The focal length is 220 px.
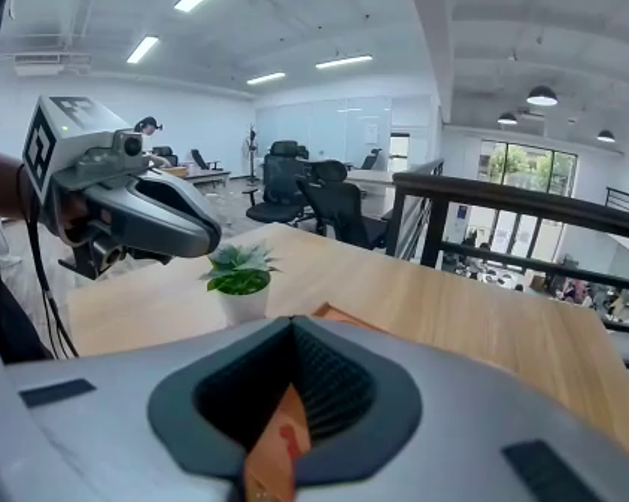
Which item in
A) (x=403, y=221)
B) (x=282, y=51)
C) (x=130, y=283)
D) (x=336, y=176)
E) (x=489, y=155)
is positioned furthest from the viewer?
(x=489, y=155)

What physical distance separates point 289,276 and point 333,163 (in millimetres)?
829

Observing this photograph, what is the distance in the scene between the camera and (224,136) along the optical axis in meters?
5.181

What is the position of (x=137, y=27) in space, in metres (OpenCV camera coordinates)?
(-3.243, -4.002, 2.089)

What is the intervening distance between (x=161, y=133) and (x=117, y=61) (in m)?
1.945

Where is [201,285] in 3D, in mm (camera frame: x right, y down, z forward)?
(-286, 96, 542)

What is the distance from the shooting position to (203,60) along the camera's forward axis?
3902 mm

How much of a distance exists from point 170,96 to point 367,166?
197.67 inches

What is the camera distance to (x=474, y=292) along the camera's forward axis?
57.5cm

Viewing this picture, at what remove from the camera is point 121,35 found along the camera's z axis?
2104 mm

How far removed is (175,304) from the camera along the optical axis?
1.518 ft

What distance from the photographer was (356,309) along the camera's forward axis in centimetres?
52.0

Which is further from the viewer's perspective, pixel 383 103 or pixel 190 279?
pixel 383 103

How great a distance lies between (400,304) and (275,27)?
5323 millimetres

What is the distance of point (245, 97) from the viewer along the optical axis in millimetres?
5233

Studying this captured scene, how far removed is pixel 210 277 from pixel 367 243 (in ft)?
4.465

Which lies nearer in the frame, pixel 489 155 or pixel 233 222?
pixel 233 222

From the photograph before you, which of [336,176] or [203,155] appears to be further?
[203,155]

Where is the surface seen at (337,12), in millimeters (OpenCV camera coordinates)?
(567, -4273, 2709)

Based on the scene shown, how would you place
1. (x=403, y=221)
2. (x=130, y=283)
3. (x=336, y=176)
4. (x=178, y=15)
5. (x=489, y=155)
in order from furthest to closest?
(x=489, y=155)
(x=178, y=15)
(x=336, y=176)
(x=403, y=221)
(x=130, y=283)

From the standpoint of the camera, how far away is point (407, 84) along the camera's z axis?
404.0 centimetres

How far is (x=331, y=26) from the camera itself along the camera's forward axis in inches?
123.61

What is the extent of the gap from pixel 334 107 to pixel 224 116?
297.3 cm
